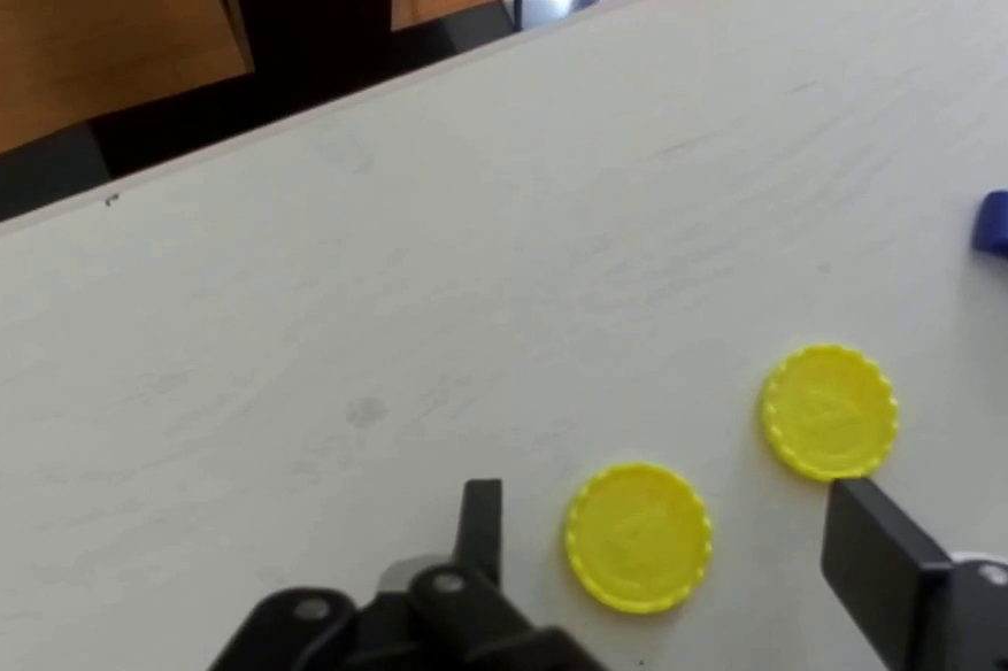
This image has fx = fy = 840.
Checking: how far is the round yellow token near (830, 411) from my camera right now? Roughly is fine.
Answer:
0.19 m
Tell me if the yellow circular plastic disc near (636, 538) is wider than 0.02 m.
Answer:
Yes
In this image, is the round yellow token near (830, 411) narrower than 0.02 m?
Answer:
No
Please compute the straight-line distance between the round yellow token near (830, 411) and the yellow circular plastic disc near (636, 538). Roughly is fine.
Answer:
0.06 m
